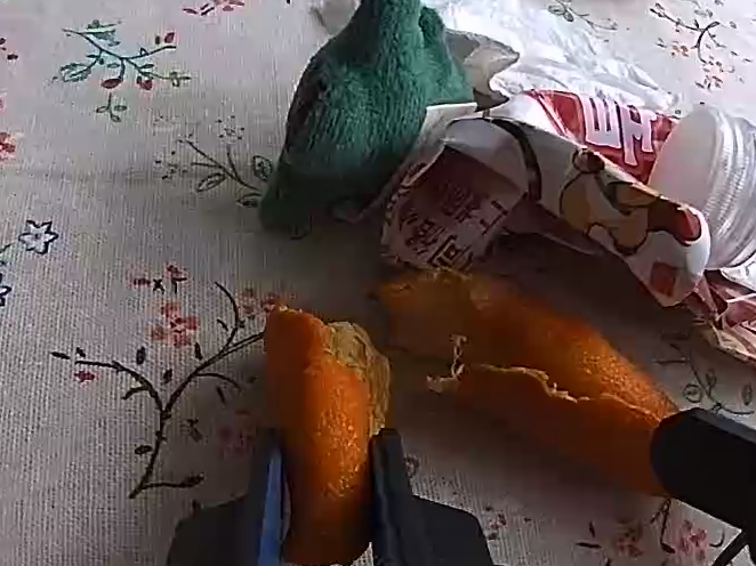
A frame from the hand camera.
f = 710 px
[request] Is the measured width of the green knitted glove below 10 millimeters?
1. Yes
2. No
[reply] 2. No
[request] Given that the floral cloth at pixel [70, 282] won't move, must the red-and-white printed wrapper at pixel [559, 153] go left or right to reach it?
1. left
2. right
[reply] 1. left
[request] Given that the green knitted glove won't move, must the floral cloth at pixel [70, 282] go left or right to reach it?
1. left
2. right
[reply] 2. right
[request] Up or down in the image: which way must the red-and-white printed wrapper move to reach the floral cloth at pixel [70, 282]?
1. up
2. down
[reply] 2. down
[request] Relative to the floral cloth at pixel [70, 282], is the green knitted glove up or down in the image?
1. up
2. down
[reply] 1. up
